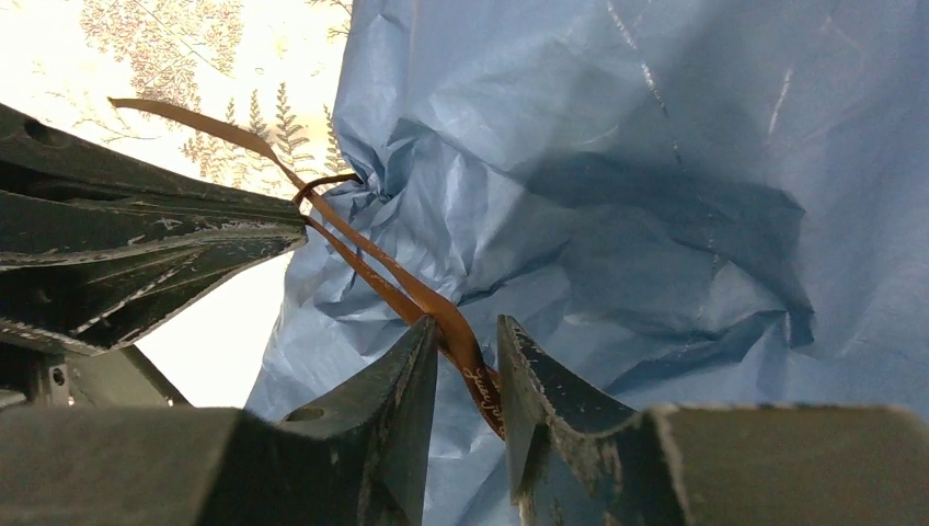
Q1. which direction in depth does the crinkled blue paper at <640, 161> travel to get to the brown ribbon at <424, 304>: farther from the camera or closer to it?
A1. farther

Q2. Getting the brown ribbon at <424, 304> to the crinkled blue paper at <640, 161> means moving it which way on screen, right or left?
A2. right

Q3. To be placed on the crinkled blue paper at <640, 161>, does the brown ribbon at <424, 304> have to go down or up in the frame?
A3. up

